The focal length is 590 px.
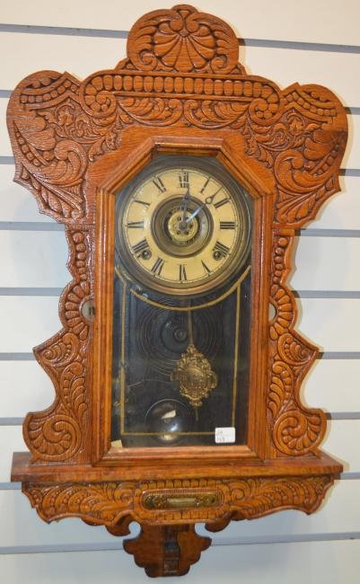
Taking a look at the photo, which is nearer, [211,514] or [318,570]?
[211,514]

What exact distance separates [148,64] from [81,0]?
0.93 ft

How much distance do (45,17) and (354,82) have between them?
593 mm

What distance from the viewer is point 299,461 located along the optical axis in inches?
37.9

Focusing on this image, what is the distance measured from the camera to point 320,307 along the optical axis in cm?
116

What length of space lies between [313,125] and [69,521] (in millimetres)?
841

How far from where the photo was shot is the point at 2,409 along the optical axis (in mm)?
1096

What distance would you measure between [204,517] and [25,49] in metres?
0.86

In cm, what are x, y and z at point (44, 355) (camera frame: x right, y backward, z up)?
(-21, -92, -10)

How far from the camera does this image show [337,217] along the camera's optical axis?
1.15 metres

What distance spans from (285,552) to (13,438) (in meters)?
0.58

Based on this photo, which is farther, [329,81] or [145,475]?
[329,81]

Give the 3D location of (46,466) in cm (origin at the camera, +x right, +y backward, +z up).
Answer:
(-21, -92, -27)

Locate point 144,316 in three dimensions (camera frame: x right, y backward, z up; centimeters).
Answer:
(-6, -93, -4)

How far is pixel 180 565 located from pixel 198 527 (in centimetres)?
8

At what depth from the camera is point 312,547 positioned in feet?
3.92

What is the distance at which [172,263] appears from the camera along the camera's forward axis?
0.93 metres

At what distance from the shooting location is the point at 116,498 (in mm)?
912

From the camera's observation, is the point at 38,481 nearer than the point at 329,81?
Yes

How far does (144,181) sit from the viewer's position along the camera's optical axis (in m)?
0.92

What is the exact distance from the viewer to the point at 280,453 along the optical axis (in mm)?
963
